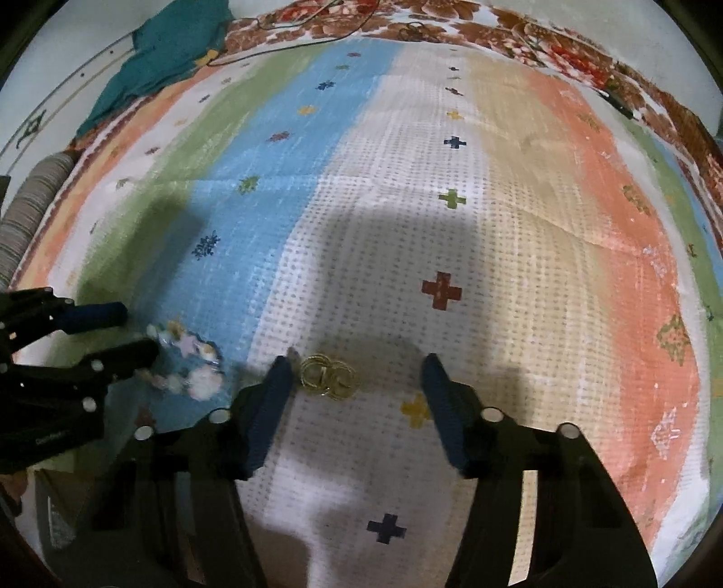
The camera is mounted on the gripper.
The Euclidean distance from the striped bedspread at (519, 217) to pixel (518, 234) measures 14 millimetres.
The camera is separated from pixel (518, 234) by 139 millimetres.
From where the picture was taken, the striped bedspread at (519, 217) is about 144 millimetres away.
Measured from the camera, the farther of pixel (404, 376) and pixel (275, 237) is pixel (275, 237).
